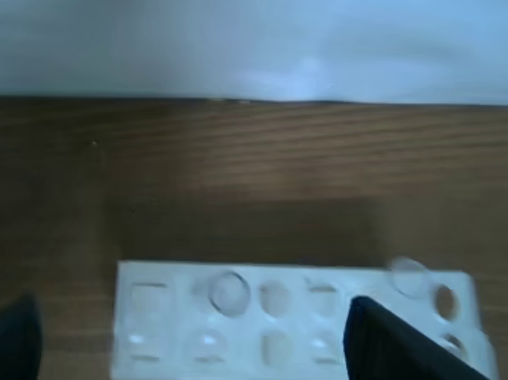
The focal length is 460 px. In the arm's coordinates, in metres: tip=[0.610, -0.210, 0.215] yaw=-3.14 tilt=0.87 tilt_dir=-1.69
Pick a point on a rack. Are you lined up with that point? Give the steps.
Rack: pixel (293, 322)
Spot straight below the gripper: (166, 335)
Error right in the image ≈ 0.059 m
Error up in the image ≈ 0.008 m
Image right, in the arm's axes = (cos(yaw), sin(yaw)) = (cos(-3.14), sin(-3.14)) = (-1.000, -0.002)
Image up, in the arm's axes = (-sin(yaw), cos(yaw)) = (0.002, -1.000)
Move = error right × image right + error up × image up = 0.059 × (-1.000, -0.002) + 0.008 × (0.002, -1.000) = (-0.059, -0.008) m
Goal = tip + move = (0.610, -0.210) + (-0.059, -0.008) = (0.551, -0.218) m
Distance to move = √((-0.059)² + (-0.008)²) = 0.060 m
Lined up (within 0.02 m)? 0.060 ≥ 0.02, so no
